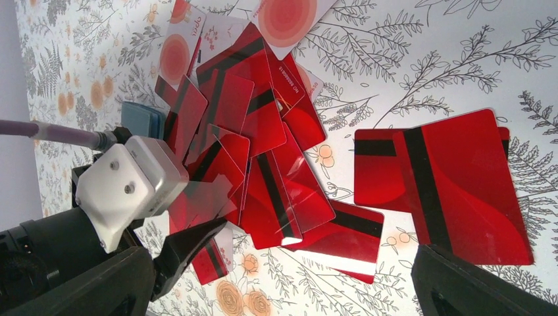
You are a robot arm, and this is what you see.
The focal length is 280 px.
Q1. How far are the gripper fingertips from the red credit card at (468, 218)? Roughly is fine. Don't use digits.
A1. one hundred twenty-five millimetres

